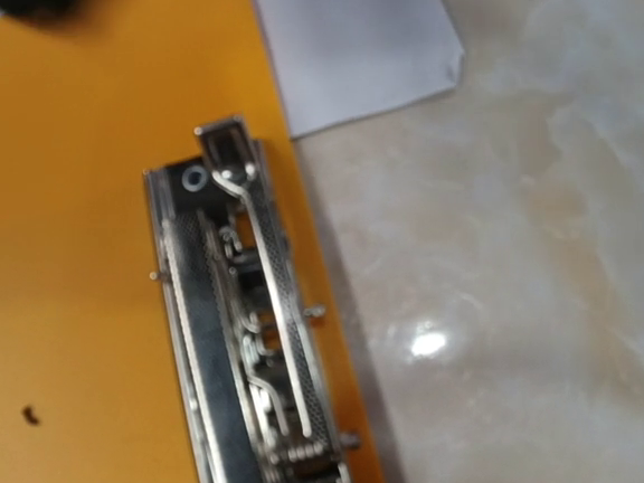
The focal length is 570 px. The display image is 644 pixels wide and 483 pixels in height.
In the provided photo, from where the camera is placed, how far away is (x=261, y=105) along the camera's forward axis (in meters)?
0.13

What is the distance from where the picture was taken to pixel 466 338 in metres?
0.11

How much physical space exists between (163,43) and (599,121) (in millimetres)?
108

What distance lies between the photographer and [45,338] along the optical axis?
4.56 inches

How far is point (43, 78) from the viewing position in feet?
0.46

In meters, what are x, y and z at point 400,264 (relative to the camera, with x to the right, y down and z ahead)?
(0.016, 0.005, 0.115)

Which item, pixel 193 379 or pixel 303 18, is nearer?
pixel 193 379

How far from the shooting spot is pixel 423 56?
0.13 meters

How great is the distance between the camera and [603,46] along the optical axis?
0.419 ft

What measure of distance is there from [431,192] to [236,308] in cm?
4.7

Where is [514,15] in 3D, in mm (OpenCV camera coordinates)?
(48, -56, 133)

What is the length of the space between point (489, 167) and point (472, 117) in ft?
0.04

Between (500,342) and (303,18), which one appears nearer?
(500,342)

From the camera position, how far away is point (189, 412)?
105 mm

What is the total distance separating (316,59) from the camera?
0.13 m

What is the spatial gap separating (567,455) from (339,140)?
0.08 m
